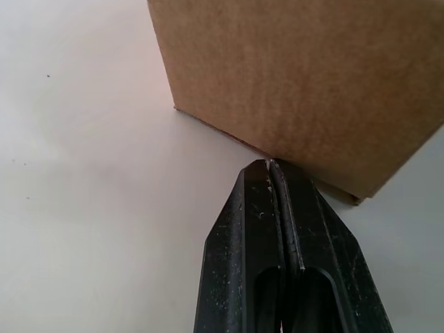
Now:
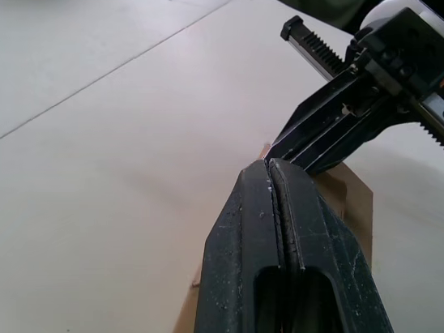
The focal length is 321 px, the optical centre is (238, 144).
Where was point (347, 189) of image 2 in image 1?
moved
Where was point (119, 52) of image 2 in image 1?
out of view
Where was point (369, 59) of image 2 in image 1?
out of view
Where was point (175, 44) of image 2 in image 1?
out of view
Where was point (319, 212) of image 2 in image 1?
on the gripper
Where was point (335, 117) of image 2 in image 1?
moved
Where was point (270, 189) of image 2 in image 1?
on the gripper
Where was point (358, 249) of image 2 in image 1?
on the gripper
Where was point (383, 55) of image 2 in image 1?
out of view
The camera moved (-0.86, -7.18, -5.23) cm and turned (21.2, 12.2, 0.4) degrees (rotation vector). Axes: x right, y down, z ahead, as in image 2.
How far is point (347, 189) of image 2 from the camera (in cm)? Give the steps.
Match in image 1: it moved, so can't triangulate
Depth ~ 15.0 cm
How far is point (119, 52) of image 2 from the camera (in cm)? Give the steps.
Match in image 1: out of view, so can't triangulate
Depth ~ 34.7 cm
